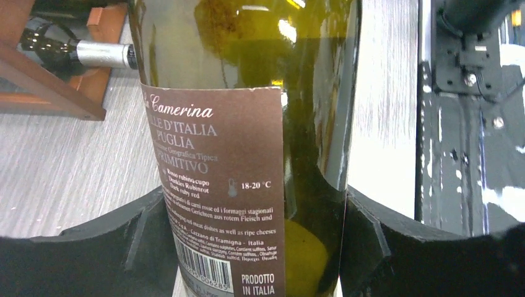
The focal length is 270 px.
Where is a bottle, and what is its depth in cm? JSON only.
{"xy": [248, 62], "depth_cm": 6.2}
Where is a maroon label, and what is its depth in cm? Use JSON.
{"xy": [215, 127], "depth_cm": 6.7}
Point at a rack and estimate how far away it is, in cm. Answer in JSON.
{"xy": [73, 97], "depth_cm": 28.1}
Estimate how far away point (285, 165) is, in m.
0.072
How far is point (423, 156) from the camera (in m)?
0.287
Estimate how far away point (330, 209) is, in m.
0.087
